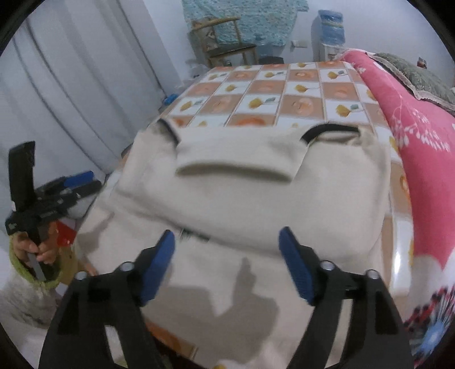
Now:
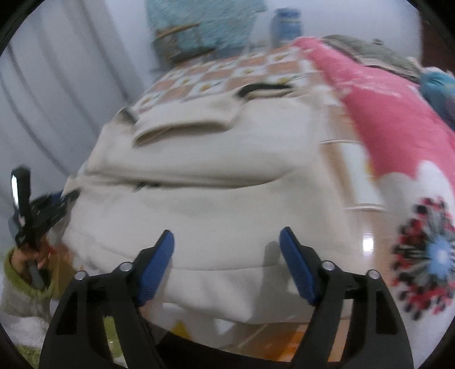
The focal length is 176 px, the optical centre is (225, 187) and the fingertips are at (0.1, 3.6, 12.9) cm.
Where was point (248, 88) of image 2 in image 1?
[315, 130]
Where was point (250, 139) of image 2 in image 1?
[313, 205]
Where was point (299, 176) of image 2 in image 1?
[356, 264]
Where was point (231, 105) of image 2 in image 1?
[296, 152]
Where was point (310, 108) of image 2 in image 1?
[375, 165]
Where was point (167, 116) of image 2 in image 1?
[219, 149]
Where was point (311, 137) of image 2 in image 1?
[375, 212]
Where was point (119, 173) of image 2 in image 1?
[159, 208]
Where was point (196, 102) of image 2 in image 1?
[252, 133]
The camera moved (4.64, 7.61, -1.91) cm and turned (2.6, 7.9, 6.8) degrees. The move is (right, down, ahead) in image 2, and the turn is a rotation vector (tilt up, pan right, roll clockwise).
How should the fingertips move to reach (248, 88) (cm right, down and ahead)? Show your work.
Same point in image 1: (315, 130)
Lens distortion: too large to triangulate
Estimated depth ~ 24.3 cm
Right of the camera ~ 3.7 cm
Down from the camera ~ -15.7 cm
Offset = (right, down, depth) - fingertips = (3.7, -15.7, 24.3) - (0.1, 3.6, 12.9) = (3.6, -19.3, 11.4) cm
Between the fingers? no
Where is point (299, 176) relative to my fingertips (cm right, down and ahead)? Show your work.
Same point in image 1: (356, 264)
Lens distortion: too large to triangulate
Estimated depth ~ 15.3 cm
Right of the camera ~ 6.9 cm
Down from the camera ~ -1.1 cm
Offset = (right, down, depth) - fingertips = (6.9, -1.1, 15.3) - (0.1, 3.6, 12.9) = (6.8, -4.7, 2.4) cm
Between the fingers? no
